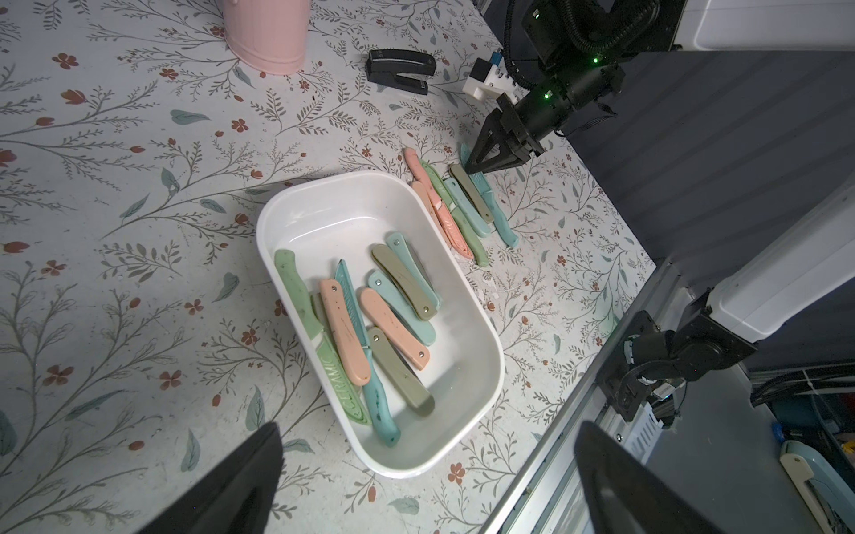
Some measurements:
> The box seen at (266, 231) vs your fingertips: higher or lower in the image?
higher
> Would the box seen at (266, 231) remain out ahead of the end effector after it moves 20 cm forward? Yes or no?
no
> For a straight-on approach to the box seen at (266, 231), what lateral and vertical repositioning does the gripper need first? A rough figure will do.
13 cm to the left, then 0 cm up
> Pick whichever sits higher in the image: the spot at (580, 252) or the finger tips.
the spot at (580, 252)
